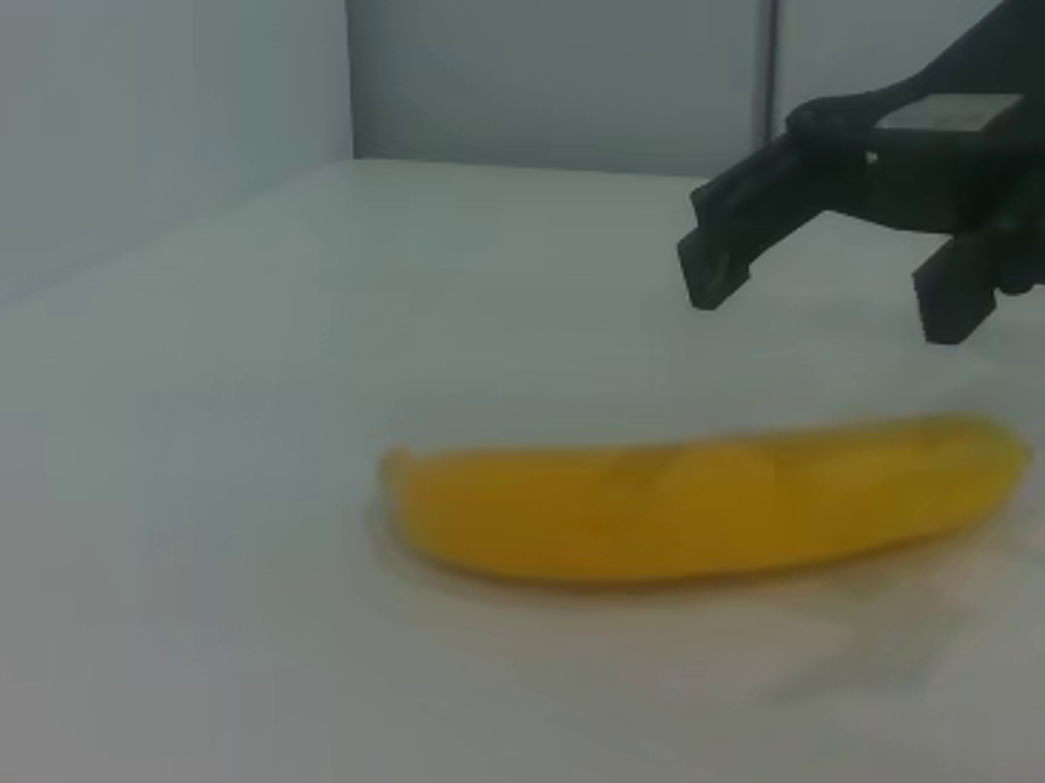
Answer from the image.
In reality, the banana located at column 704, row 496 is 3.7 centimetres wide.
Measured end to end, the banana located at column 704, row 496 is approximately 17.5 centimetres.
